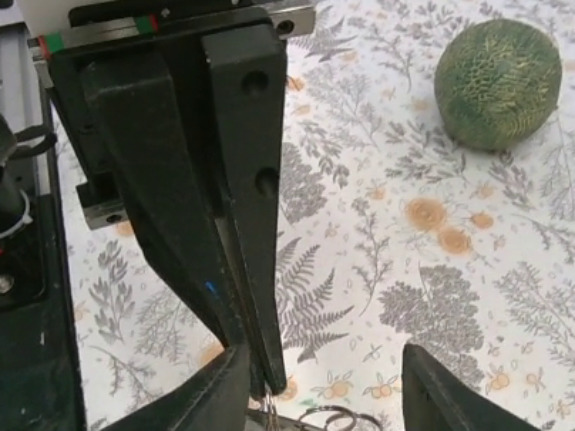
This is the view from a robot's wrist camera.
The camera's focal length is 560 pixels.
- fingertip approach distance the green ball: 0.379 m
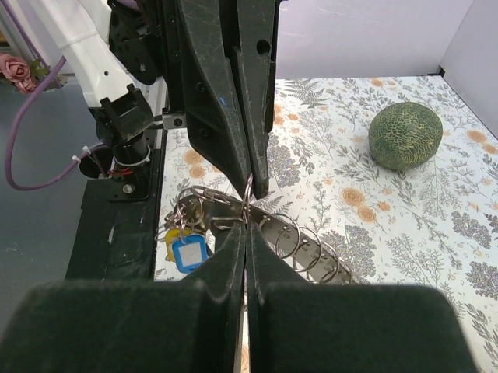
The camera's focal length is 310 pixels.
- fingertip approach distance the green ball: 0.313 m
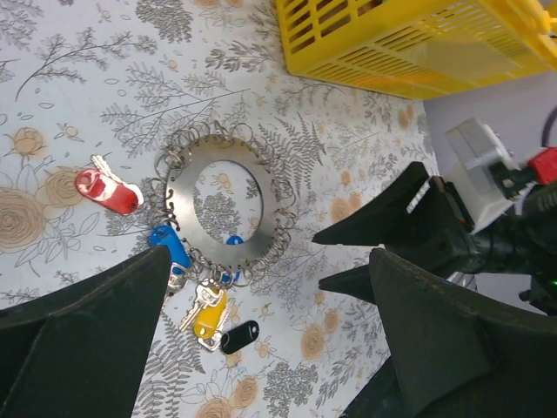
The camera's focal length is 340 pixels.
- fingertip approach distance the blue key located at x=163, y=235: 0.088 m
